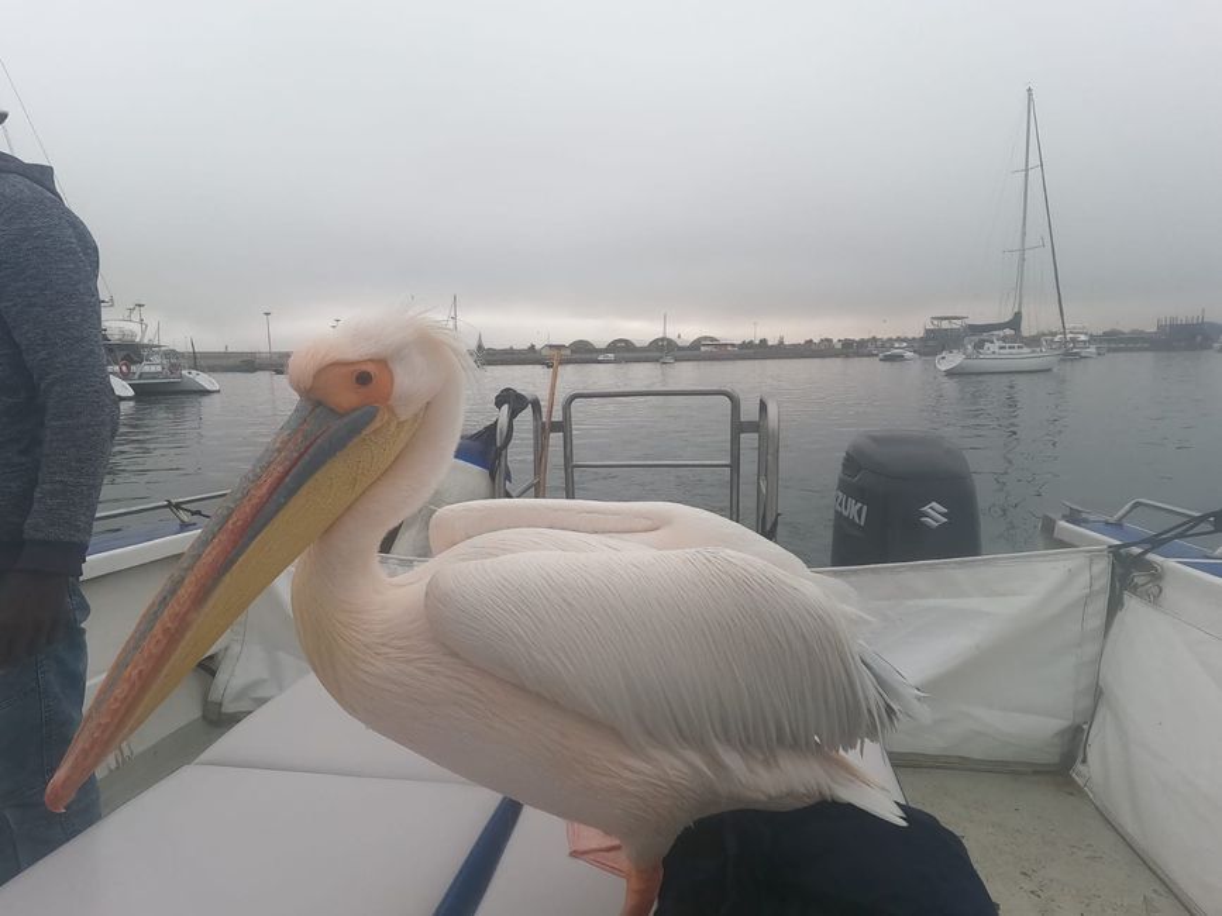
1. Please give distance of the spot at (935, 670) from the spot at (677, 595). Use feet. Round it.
Somewhere around 5 feet.
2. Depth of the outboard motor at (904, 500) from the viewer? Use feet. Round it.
It's 10 feet away.
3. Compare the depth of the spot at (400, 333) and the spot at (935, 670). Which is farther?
The spot at (935, 670) is the farther one.
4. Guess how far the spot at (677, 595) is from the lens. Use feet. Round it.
Roughly 4 feet.
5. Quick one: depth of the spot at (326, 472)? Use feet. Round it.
The depth is 4 feet.
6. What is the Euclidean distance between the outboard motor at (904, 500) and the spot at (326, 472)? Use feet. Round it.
Around 8 feet, point to point.
